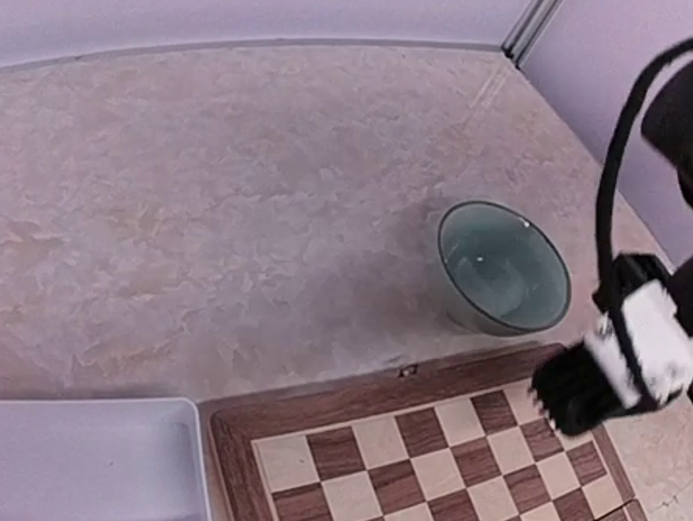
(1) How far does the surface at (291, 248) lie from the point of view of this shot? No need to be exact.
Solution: 432 millimeters
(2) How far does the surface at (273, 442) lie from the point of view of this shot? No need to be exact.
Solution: 311 millimeters
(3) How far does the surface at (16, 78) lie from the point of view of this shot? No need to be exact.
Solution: 447 millimeters
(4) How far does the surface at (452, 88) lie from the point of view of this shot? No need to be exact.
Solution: 659 millimeters
